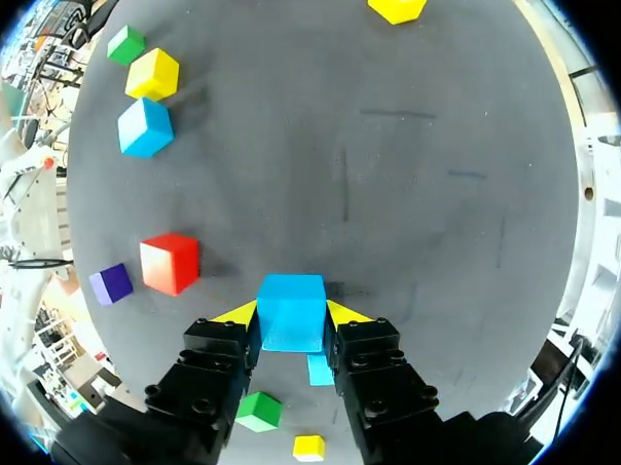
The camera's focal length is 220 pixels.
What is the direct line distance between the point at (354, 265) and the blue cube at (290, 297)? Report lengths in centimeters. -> approximately 5.2 cm
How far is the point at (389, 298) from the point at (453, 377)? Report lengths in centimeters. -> approximately 13.9 cm
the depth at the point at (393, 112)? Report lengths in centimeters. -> approximately 11.0 cm
